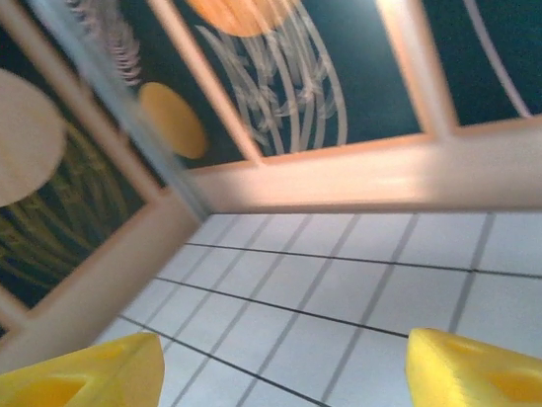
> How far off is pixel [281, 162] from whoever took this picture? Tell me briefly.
Estimated at 70 centimeters.
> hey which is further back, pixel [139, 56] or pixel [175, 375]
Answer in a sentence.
Pixel [139, 56] is farther.
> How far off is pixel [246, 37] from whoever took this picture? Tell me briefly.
56 centimeters.
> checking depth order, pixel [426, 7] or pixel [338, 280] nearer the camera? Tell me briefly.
Pixel [426, 7], by the look of it.
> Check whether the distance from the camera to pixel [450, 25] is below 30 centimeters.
No.
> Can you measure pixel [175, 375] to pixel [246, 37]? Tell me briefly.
Straight line: 49 centimeters.
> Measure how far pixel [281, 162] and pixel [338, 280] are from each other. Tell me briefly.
Around 26 centimeters.
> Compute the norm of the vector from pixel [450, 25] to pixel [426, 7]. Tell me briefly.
Somewhere around 3 centimeters.
